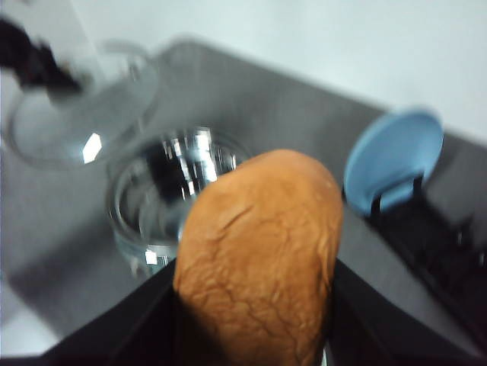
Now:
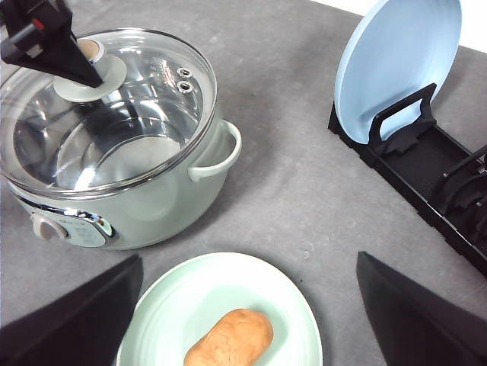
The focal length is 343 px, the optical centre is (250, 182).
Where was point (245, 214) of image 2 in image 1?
hidden
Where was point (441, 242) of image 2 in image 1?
[424, 293]
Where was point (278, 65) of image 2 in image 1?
[304, 139]
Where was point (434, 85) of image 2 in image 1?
[422, 171]
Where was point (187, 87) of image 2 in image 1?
hidden
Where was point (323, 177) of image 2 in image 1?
hidden
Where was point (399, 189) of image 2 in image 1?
[394, 249]
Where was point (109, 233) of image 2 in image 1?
hidden
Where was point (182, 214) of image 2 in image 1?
hidden
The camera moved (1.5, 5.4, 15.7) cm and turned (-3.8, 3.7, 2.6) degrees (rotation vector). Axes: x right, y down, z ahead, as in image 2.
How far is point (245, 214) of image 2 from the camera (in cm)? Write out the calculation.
Same point in image 1: hidden, so can't triangulate
Depth ≈ 44.8 cm
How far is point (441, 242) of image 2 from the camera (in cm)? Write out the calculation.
Same point in image 1: (424, 293)
Lens distortion: small
With the camera's turn undone = (424, 293) rotated by (3.8, -3.7, -2.6) degrees = (398, 258)
Disparity in x = 398 - 441 = -43 px
Pixels from centre = 398 - 250 = 148 px
Depth = (focal length × move right - pixels from centre × move ahead) / disparity = (343 × 1.5 - 148 × 15.7) / (-43) = (514.5 - 2323.6) / (-43) = -1809.1 / (-43) = 42.1 cm
